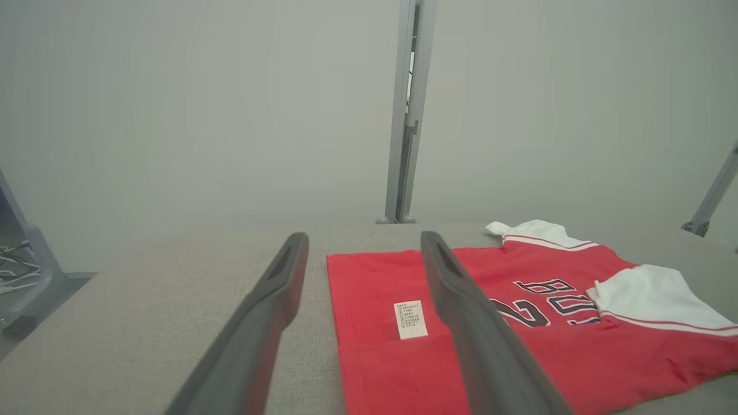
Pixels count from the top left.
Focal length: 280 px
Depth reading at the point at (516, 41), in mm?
636 mm.
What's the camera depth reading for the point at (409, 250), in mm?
418 mm.
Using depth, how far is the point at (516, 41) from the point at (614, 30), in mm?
247 mm.
